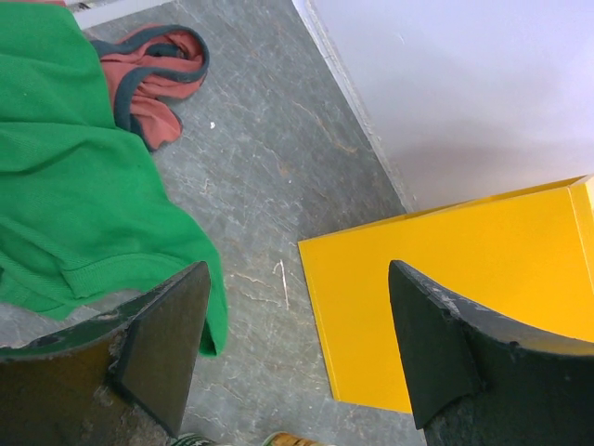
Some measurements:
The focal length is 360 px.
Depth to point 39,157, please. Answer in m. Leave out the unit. 0.257
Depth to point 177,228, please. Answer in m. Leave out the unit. 0.369
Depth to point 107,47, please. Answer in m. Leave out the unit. 0.349
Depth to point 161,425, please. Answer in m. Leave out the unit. 0.096
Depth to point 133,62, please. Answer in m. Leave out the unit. 0.372
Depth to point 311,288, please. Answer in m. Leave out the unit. 0.533
